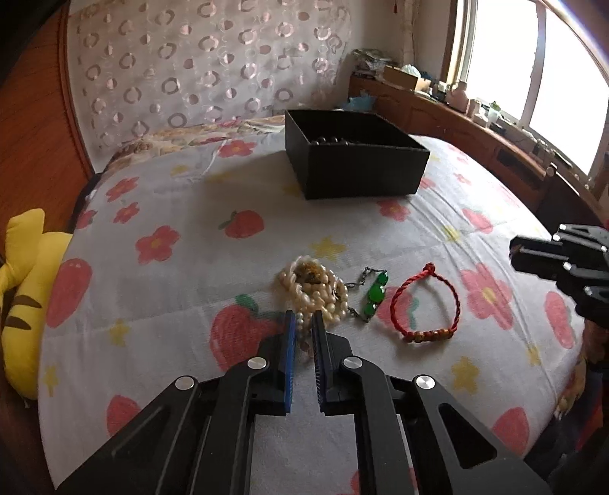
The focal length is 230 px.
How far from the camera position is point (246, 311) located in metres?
0.14

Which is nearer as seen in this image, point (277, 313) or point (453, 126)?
point (277, 313)

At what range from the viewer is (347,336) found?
0.13 m

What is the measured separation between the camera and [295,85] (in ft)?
5.32

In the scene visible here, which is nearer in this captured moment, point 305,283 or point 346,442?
point 346,442

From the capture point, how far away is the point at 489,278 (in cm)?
16.7

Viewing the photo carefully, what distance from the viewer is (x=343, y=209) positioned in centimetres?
20.9

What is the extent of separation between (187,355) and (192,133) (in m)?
1.26

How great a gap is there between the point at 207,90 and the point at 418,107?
5.262ft

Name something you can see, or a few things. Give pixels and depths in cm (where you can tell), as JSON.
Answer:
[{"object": "green bead bracelet", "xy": [375, 295]}, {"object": "cluttered wooden ledge", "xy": [475, 126], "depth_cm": 92.0}, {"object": "red cord bracelet", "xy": [424, 304]}, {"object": "floral bedspread", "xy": [171, 213], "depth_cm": 19.7}, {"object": "pearl necklace", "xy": [315, 293]}, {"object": "yellow plush toy", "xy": [23, 296]}]

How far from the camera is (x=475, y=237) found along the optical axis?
202mm

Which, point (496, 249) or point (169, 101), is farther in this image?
point (169, 101)

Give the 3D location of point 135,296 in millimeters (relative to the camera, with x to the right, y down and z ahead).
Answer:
(-123, 27, 137)

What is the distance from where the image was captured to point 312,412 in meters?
0.10

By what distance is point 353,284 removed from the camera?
0.513 feet

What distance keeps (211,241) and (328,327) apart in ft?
0.37

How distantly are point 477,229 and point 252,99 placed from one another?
2.02 m

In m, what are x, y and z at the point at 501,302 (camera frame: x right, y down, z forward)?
(0.175, 0.038, 0.150)
